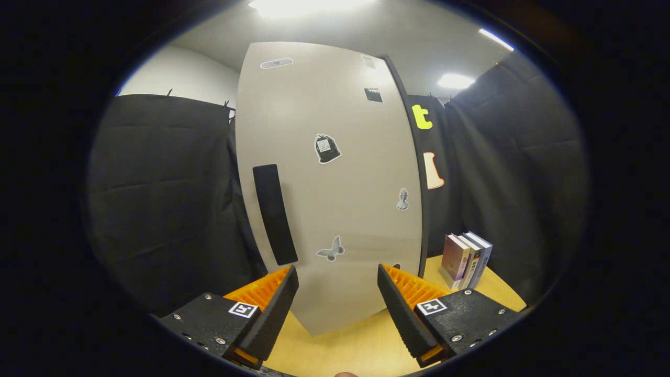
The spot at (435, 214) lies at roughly 96.1 centimeters from the camera.
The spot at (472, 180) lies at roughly 82.4 centimeters from the camera.
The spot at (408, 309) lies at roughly 7.1 centimeters from the camera.
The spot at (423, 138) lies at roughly 101.3 centimeters from the camera.
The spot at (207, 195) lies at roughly 80.0 centimeters from the camera.
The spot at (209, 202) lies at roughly 80.3 centimeters from the camera.
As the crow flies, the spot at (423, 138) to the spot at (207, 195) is 144.4 centimeters.
